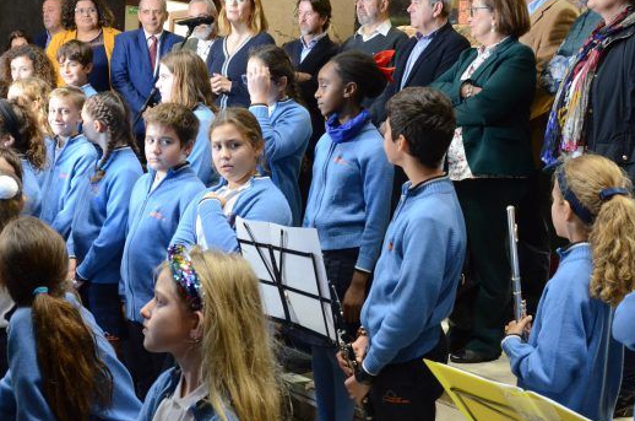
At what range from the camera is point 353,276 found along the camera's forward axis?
2979mm

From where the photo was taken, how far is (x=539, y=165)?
382cm

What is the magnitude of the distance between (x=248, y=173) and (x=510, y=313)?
4.39ft

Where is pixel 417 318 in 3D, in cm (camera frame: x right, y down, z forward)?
(27, 29, 221)

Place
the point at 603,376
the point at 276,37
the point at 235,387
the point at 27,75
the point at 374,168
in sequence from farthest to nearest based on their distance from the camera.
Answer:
1. the point at 276,37
2. the point at 27,75
3. the point at 374,168
4. the point at 603,376
5. the point at 235,387

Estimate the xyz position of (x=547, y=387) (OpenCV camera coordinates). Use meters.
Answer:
(0.54, 0.42, 1.90)

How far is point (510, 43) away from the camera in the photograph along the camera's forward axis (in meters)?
3.31

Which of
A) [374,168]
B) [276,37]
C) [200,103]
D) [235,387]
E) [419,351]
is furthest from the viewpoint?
[276,37]

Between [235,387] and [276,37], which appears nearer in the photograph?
[235,387]

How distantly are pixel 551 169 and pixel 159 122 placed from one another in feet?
5.30

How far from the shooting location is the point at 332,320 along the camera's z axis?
2.46m

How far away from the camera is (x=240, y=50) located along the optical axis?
441 centimetres

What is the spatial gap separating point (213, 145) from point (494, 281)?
1.30 m

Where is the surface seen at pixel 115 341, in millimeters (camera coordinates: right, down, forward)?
(-884, 576, 3606)

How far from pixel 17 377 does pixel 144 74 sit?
3.00 metres

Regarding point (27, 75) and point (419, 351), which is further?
point (27, 75)

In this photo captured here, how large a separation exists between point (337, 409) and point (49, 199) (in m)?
1.92

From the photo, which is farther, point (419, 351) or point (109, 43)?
point (109, 43)

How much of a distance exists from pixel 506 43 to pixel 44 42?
3.89 meters

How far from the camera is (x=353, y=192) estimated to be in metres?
3.09

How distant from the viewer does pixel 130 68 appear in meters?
4.98

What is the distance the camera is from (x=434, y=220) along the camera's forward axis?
2242mm

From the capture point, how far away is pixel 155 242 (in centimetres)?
327
